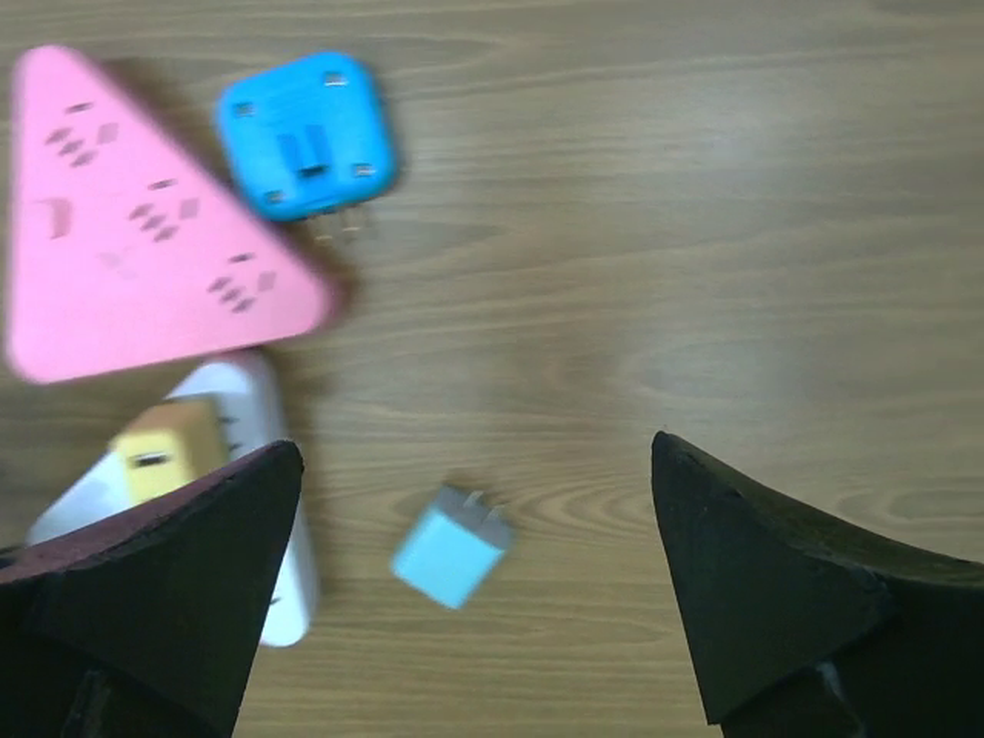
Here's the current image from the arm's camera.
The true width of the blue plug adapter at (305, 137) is 6.7 centimetres.
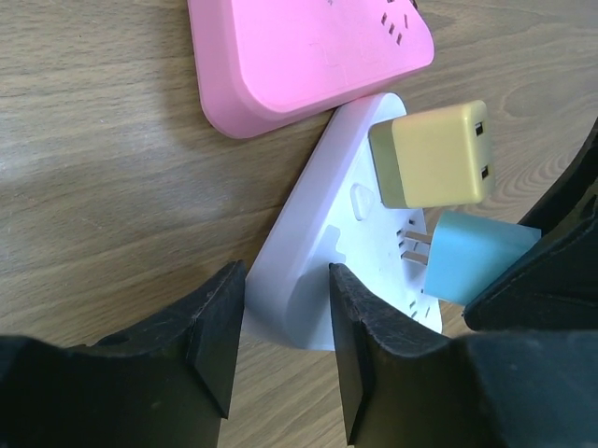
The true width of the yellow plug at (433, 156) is 4.7 centimetres.
